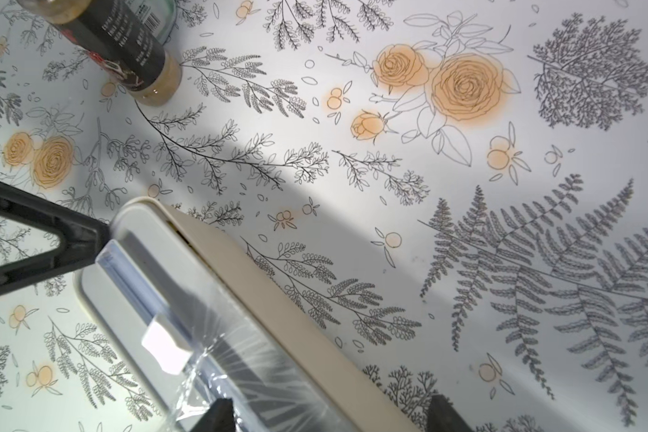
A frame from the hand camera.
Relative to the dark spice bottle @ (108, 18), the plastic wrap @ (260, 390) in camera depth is closer.
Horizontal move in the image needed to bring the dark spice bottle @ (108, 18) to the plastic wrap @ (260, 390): right.
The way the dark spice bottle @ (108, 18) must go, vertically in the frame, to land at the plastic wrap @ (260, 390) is down.
